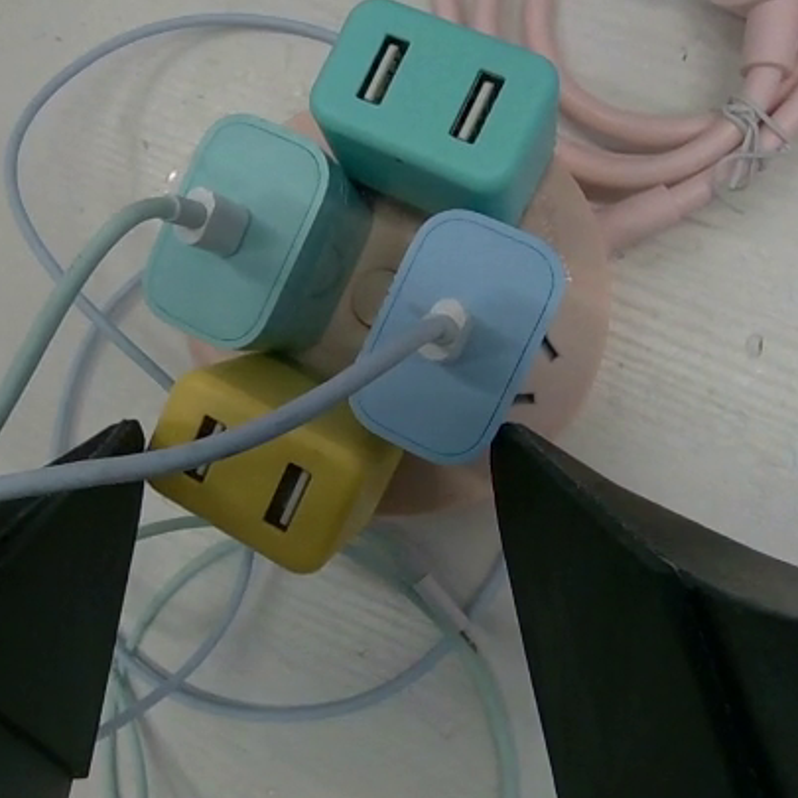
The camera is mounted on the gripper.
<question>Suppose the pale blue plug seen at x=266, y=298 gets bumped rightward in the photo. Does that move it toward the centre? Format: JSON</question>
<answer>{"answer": "yes"}</answer>
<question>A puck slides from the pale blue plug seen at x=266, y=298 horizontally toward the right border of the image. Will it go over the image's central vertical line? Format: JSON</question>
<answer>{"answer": "yes"}</answer>
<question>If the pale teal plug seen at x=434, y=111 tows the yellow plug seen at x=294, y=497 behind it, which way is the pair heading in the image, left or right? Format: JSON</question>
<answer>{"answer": "right"}</answer>
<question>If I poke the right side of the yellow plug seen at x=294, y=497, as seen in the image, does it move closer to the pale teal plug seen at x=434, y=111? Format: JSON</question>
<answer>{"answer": "no"}</answer>
